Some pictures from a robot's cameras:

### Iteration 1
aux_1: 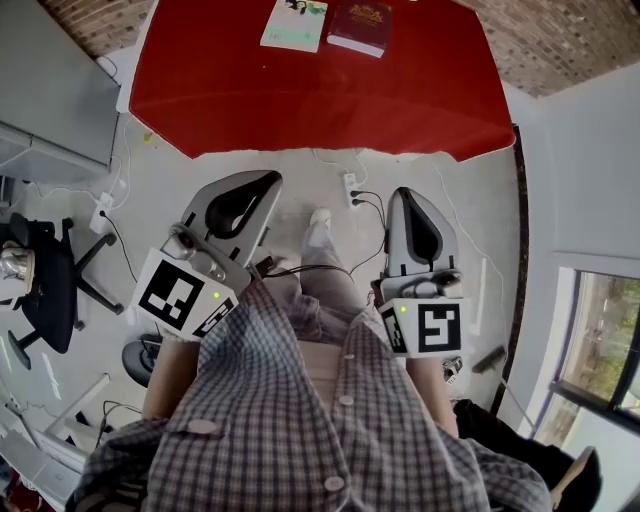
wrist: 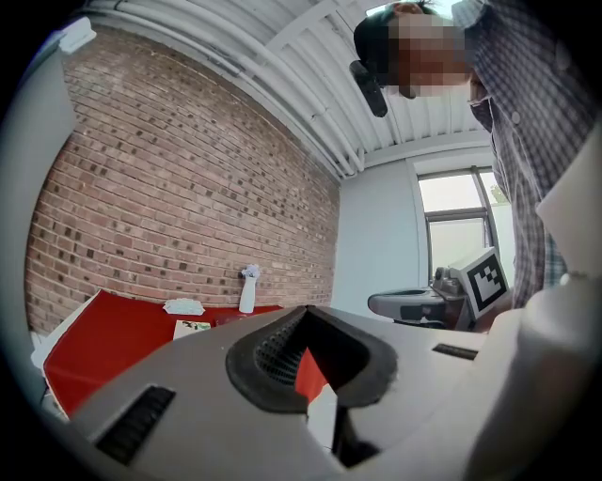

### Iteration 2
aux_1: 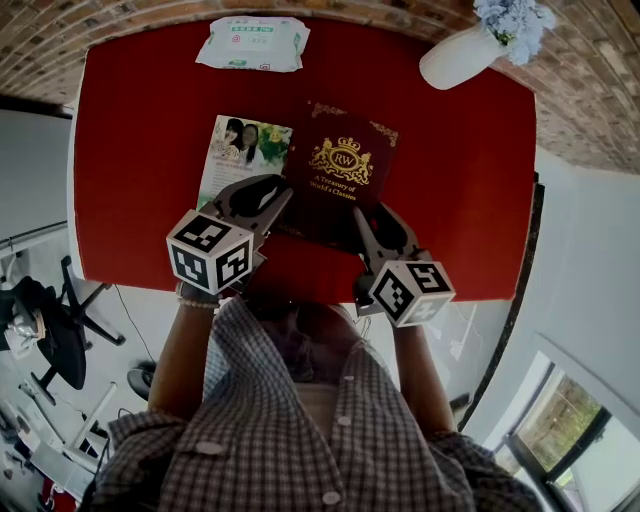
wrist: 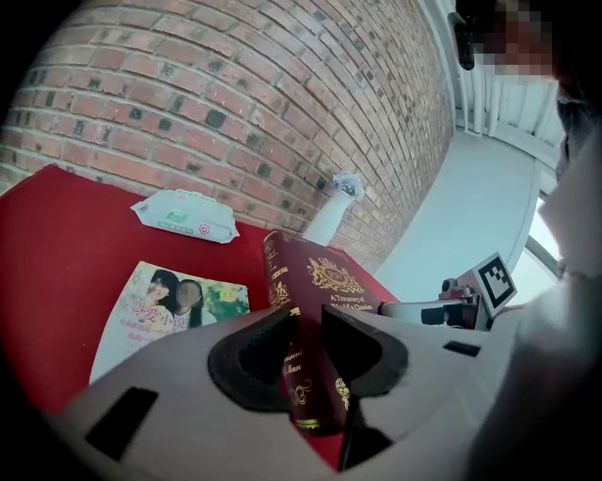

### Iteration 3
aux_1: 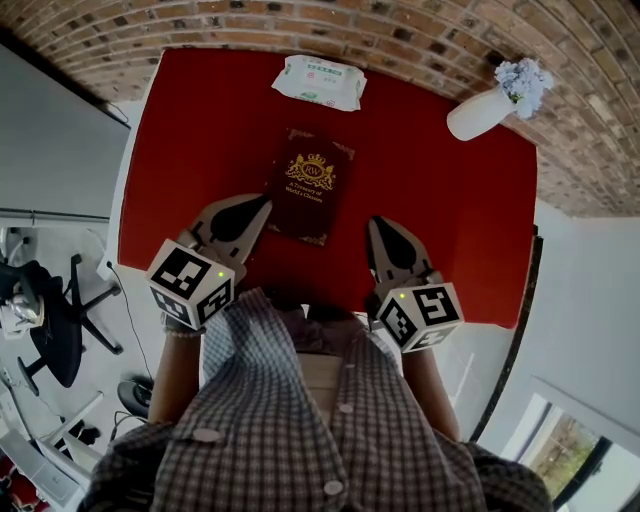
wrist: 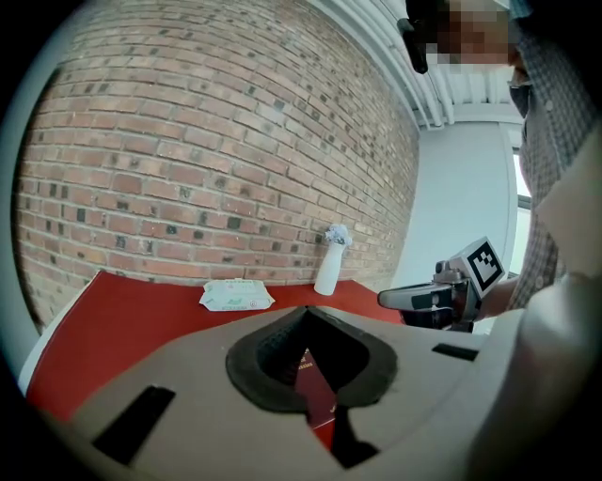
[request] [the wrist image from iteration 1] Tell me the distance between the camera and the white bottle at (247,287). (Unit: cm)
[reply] Roughly 85.8 centimetres from the viewpoint.
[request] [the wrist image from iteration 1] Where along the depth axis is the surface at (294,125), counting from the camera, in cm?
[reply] Roughly 131.3 centimetres from the viewpoint.
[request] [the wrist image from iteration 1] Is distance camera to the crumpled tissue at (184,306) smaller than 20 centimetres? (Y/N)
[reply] N.
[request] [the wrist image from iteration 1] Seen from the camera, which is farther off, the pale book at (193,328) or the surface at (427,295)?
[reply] The pale book at (193,328) is deeper.
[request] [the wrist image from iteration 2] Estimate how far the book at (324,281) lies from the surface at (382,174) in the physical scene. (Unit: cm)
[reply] Looks like 72.2 centimetres.
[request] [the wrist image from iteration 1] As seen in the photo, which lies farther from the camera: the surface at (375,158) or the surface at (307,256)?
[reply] The surface at (375,158) is deeper.
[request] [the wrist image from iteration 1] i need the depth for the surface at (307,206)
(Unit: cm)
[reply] Estimated at 150.7 centimetres.
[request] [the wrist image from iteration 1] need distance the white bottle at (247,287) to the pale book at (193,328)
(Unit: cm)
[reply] 44.1 centimetres or so.
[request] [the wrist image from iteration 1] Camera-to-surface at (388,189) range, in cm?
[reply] 167.5 centimetres, roughly.
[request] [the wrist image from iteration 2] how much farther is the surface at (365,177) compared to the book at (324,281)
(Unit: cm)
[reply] Something like 43.6 centimetres.
